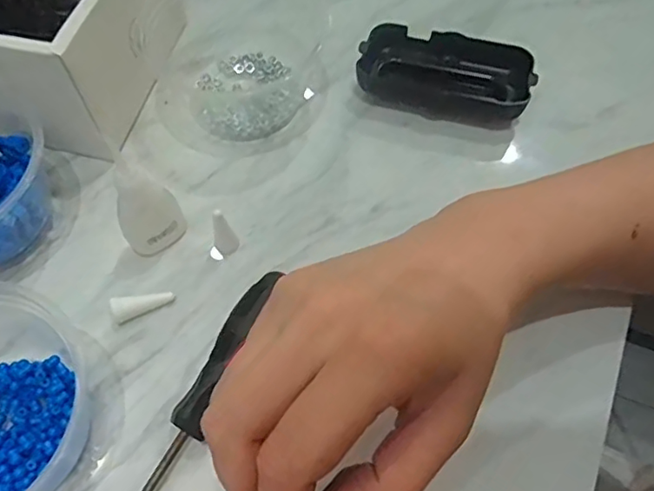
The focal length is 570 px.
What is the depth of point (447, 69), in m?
0.37
